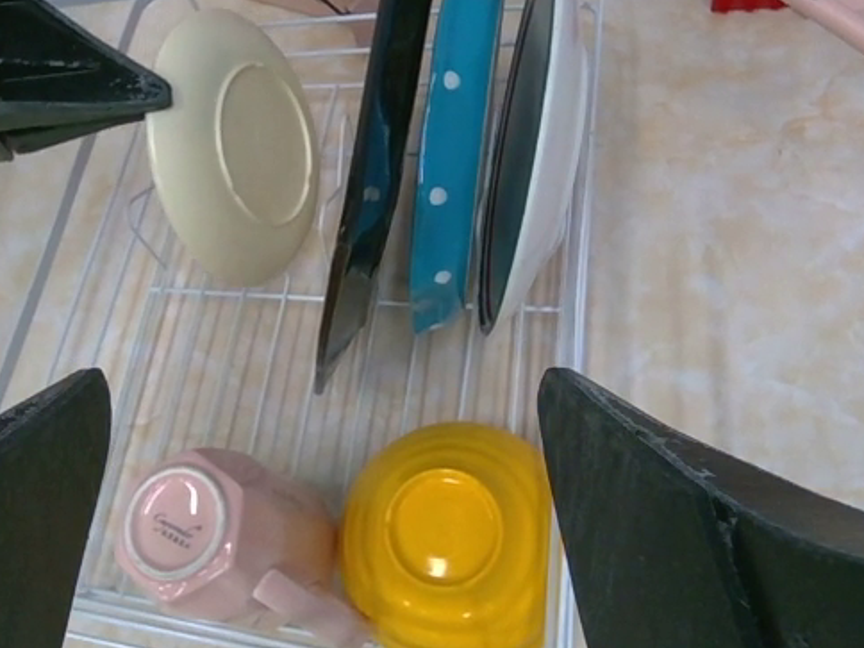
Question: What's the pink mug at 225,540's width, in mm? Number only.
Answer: 66

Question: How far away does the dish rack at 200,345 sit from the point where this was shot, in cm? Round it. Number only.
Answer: 53

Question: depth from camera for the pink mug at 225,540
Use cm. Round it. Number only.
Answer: 32

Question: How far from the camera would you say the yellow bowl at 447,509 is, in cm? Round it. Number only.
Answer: 36

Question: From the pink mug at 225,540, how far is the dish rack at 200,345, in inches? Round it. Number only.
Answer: 9

